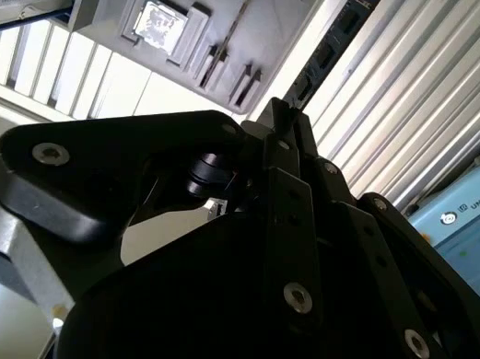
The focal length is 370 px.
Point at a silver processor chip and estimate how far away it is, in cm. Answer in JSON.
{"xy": [160, 23], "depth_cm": 30.6}
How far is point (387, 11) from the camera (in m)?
0.32
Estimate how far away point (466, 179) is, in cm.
36.2
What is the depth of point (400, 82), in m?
0.35
